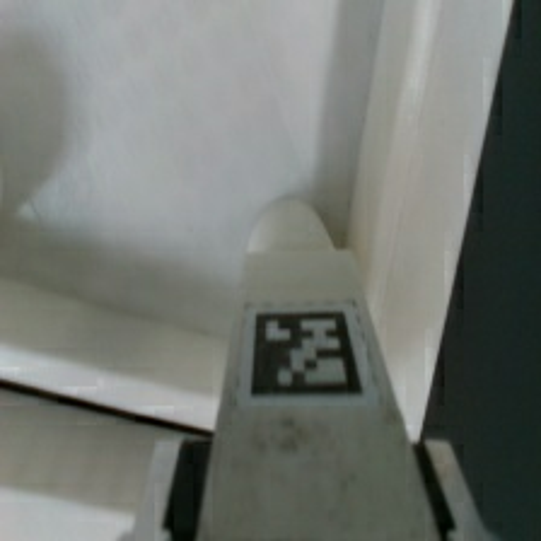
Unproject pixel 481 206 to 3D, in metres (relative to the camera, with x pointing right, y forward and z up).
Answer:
(0.077, 0.143, 0.013)

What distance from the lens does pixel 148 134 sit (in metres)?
0.125

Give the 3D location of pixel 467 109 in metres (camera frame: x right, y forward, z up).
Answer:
(0.054, 0.107, 0.024)

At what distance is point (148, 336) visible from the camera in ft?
0.421

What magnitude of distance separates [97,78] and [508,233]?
14.9 centimetres

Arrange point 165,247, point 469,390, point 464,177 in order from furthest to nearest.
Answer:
point 469,390
point 165,247
point 464,177

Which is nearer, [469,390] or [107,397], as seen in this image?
[107,397]

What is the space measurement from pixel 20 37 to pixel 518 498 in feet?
0.712

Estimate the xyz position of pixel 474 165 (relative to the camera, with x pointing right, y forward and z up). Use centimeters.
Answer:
(5.7, 10.9, 1.6)

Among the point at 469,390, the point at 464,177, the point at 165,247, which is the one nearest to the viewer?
the point at 464,177

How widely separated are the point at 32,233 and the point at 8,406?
3.5 cm

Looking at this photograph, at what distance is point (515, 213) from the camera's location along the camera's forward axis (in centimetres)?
14.5

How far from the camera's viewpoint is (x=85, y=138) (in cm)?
12.3

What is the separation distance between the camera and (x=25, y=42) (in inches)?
4.59

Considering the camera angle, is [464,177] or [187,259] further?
[187,259]

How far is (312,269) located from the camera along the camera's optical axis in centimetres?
9.7

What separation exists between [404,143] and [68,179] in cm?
10.5

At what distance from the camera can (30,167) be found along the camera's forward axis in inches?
4.84

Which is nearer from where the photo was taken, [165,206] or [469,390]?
[165,206]

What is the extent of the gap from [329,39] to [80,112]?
0.265 feet

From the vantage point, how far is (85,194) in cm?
12.6

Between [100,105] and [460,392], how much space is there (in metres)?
0.148

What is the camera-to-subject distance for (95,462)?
12.8 centimetres
